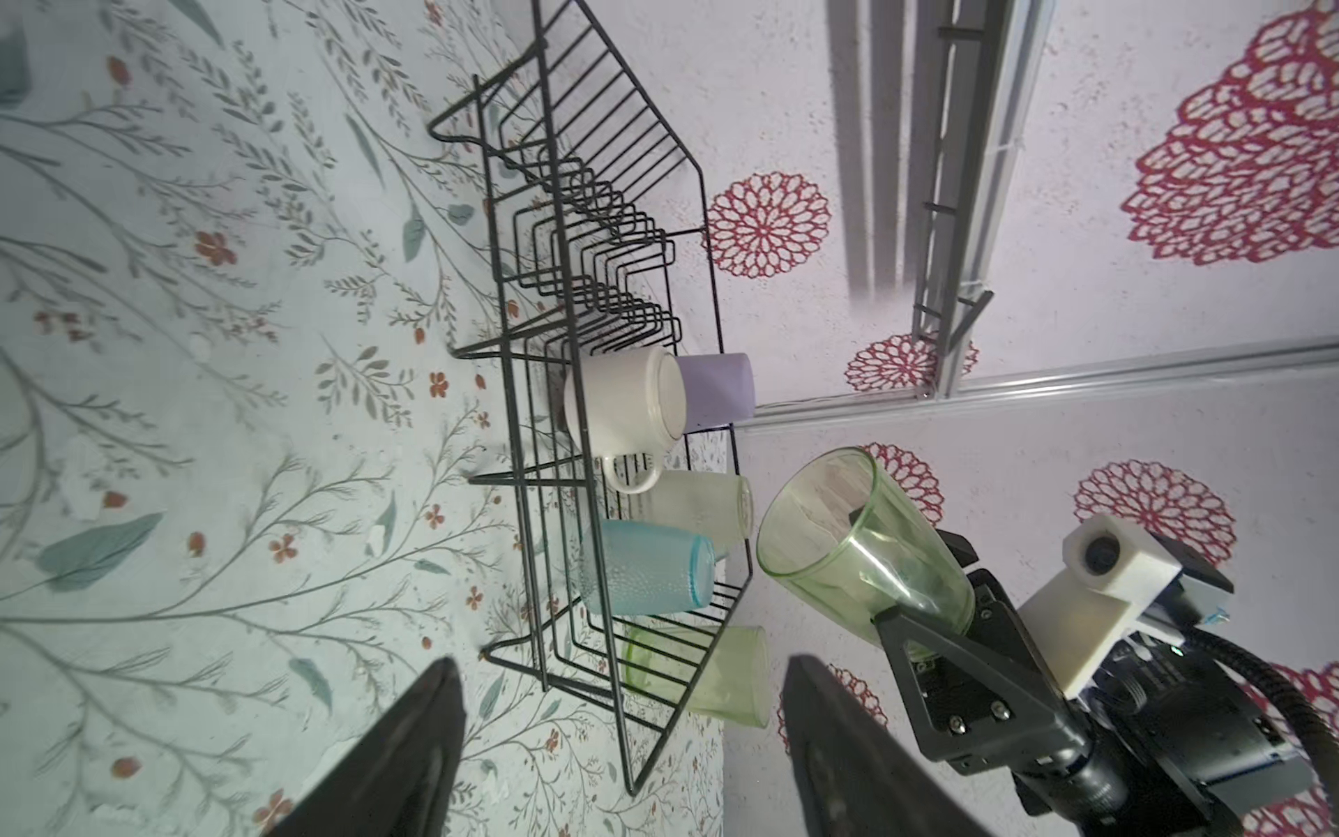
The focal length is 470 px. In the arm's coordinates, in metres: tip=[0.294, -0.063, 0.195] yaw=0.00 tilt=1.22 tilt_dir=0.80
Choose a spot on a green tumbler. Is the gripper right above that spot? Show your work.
Green tumbler: at (861, 551)
Spot straight below the gripper: (176, 626)
Offset right in the image ≈ 0.166 m
Offset up in the image ≈ 0.024 m
Image right, in the arm's axes = (cos(yaw), sin(yaw)) = (cos(0.00), sin(0.00)) = (1.000, 0.000)
Image up, in the arm's axes = (-sin(yaw), cos(yaw)) = (0.000, 1.000)
Move = offset right · image right + offset up · image up = 0.166 · (1.000, 0.000) + 0.024 · (0.000, 1.000) = (0.166, 0.024) m
Target = tip + move = (0.294, -0.063) + (0.166, 0.024) = (0.460, -0.039) m
Length of the move = √(0.166² + 0.024²) = 0.168 m
Lined up (within 0.02 m)? 0.168 ≥ 0.02, so no
